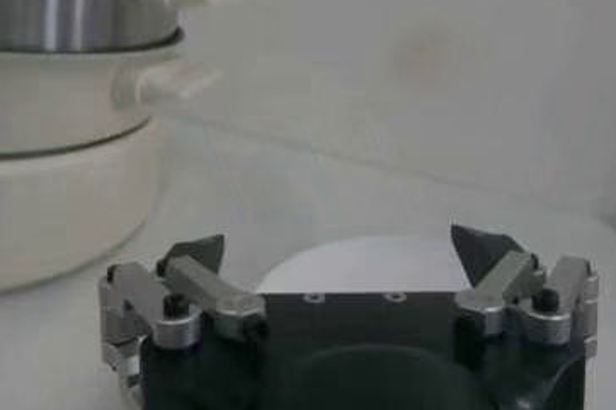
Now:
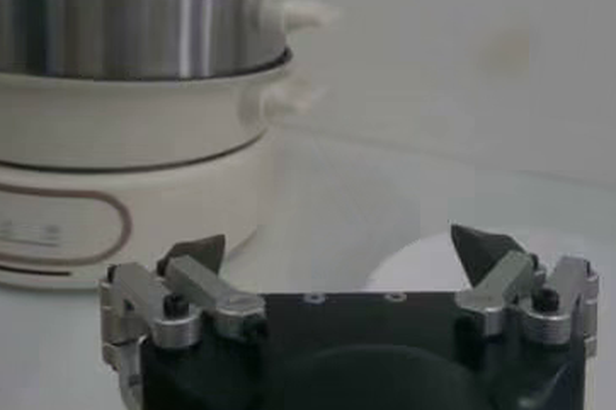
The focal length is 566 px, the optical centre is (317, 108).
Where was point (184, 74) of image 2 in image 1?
[50, 45]
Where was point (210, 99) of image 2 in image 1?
[79, 78]
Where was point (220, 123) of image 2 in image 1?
[90, 109]
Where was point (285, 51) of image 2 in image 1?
[176, 30]
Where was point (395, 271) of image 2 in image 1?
[283, 284]
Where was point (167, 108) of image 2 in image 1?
[22, 86]
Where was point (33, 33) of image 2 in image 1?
out of view
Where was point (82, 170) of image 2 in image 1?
out of view
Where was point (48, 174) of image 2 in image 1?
out of view
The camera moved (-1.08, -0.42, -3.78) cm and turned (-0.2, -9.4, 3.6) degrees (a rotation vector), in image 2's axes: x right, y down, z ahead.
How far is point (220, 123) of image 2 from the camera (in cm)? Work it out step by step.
Same point in image 1: (90, 109)
Lens distortion: small
With the camera's turn undone = (90, 109) rotated by (0.2, 9.4, -3.6) degrees = (192, 118)
Disparity in x = 192 − 220 = -28 px
Pixels from centre = 192 − 317 = -125 px
Depth = (focal length × move right − pixels from centre × move ahead) / disparity = (566 × (-1.08) − (-125) × (-3.78)) / (-28) = (-611.28 − 472.5) / (-28) = -1083.78 / (-28) = 38.7 cm
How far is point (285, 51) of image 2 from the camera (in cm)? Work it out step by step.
Same point in image 1: (176, 30)
Lens distortion: small
With the camera's turn undone = (176, 30) rotated by (0.2, 9.4, -3.6) degrees = (267, 36)
Disparity in x = 267 − 285 = -18 px
Pixels from centre = 267 − 317 = -50 px
Depth = (focal length × move right − pixels from centre × move ahead) / disparity = (566 × (-1.08) − (-50) × (-3.78)) / (-18) = (-611.28 − 189) / (-18) = -800.28 / (-18) = 44.5 cm
